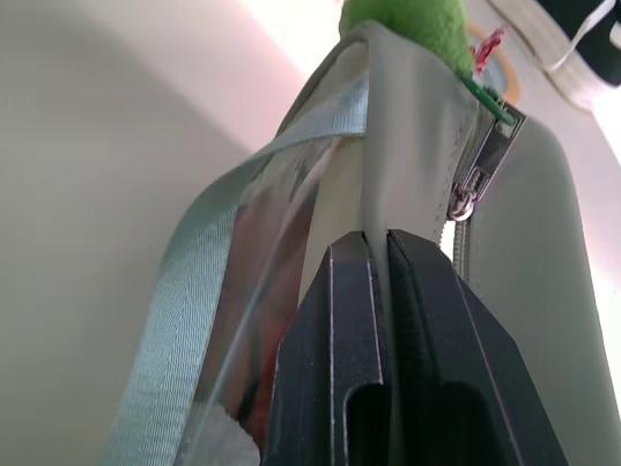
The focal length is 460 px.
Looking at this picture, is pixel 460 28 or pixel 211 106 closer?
pixel 460 28

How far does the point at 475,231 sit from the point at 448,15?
6.9 centimetres

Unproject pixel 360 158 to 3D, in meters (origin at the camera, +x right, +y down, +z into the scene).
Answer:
(0.011, -0.017, 0.102)

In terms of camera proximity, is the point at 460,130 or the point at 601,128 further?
the point at 601,128

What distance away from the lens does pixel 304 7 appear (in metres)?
0.358

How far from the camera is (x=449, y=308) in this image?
0.067 meters

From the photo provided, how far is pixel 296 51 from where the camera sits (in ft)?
1.089

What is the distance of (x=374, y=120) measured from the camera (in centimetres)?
10.7

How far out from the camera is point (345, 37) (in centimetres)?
14.3

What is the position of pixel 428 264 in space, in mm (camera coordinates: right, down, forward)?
(20, 5, 76)

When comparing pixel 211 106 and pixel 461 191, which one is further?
pixel 211 106

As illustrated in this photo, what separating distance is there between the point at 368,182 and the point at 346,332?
41 mm

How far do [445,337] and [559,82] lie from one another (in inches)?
22.53

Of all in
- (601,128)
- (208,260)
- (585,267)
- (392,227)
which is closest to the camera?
(392,227)

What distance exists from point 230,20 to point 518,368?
0.313m

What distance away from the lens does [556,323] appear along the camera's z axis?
0.362 ft

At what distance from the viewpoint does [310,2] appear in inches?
14.36

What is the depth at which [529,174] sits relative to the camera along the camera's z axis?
13.0cm

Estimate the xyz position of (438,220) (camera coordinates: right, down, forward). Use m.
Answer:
(0.033, -0.003, 0.115)

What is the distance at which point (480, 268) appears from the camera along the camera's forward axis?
118 millimetres

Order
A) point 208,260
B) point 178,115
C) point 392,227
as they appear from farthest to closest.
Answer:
1. point 178,115
2. point 208,260
3. point 392,227

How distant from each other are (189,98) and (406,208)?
0.667ft

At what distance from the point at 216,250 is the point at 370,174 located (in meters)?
0.067
